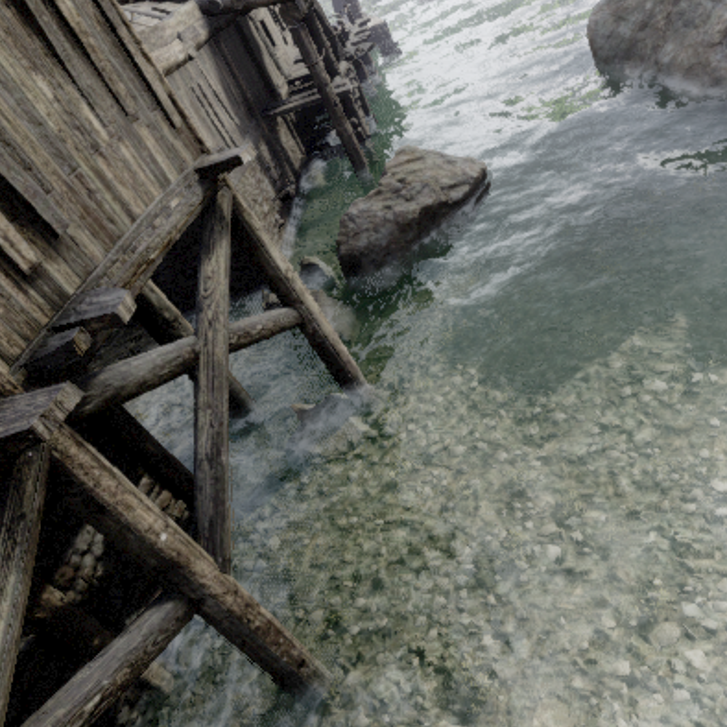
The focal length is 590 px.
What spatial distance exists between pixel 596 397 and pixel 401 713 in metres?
4.93

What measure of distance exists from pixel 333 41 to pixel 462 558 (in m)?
18.2

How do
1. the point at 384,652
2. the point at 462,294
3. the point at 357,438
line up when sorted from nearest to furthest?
the point at 384,652, the point at 357,438, the point at 462,294

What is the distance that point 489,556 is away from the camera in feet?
23.2

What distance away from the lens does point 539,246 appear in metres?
12.1

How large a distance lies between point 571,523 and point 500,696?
2.19 m

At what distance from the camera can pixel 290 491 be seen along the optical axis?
924 centimetres

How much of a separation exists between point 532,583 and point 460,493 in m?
1.68

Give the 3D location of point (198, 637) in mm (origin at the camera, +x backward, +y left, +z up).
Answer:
(-7749, 2134, -3613)

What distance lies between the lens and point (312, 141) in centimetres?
2103

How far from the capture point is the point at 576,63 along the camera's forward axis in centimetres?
1928

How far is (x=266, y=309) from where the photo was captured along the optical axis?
42.7 ft

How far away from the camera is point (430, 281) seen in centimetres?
1256

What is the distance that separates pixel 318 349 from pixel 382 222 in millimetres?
4287

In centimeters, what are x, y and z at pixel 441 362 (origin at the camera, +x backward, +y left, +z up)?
(-1033, -142, -1)

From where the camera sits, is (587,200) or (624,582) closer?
(624,582)

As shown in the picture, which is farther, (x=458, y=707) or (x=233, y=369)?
(x=233, y=369)

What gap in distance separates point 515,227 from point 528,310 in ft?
10.5

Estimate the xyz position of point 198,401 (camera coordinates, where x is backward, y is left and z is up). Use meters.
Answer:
(-6.33, 1.69, -0.41)

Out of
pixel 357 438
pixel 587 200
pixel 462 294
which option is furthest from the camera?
pixel 587 200

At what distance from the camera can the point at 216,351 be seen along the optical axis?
6.64 meters

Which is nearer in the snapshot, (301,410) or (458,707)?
(458,707)

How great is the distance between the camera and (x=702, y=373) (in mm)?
7872
